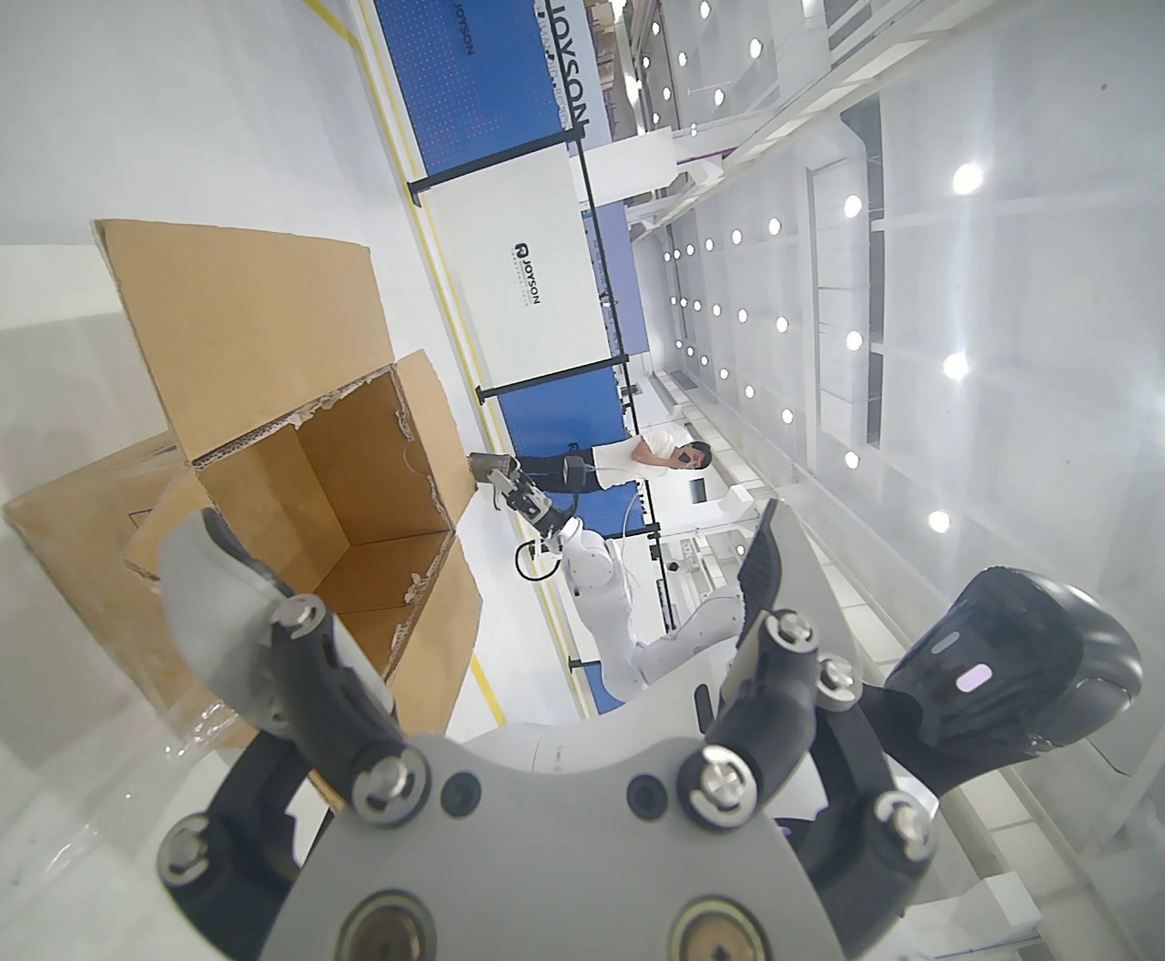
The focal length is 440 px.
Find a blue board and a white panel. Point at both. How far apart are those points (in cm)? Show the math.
Blue board: pixel (471, 81), depth ≈ 240.2 cm
White panel: pixel (539, 280), depth ≈ 286.3 cm
Gap in the image plane ≈ 105.4 cm
Depth gap = 286.3 - 240.2 = 46.1 cm
Distance = √(gap in the image plane² + depth gap²) = √(105.4² + 46.1²) = 115.0 cm
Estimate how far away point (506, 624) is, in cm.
301.3
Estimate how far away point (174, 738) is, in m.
0.319
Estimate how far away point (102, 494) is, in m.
0.233
